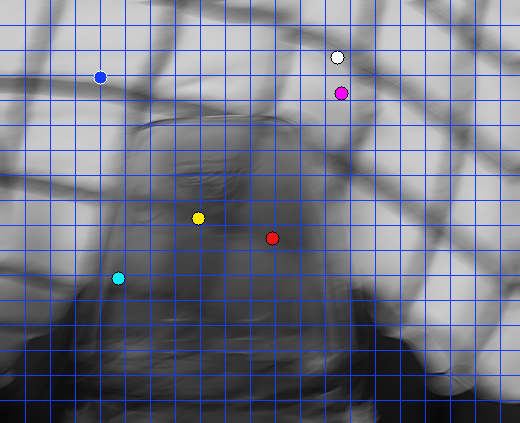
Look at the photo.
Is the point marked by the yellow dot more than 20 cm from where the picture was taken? no
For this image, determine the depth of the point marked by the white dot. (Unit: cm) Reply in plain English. About 19.7 cm from the camera.
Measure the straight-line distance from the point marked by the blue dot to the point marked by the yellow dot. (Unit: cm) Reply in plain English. Somewhere around 12.3 cm.
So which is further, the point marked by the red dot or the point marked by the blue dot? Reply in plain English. The point marked by the blue dot, I'd say.
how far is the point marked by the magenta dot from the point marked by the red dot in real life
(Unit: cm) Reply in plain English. Looks like 11.8 cm.
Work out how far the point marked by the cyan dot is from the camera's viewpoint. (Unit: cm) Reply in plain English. Roughly 10.2 cm.
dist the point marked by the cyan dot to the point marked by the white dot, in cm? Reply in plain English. Roughly 14.9 cm.
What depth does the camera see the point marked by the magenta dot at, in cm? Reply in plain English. 20.1 cm.
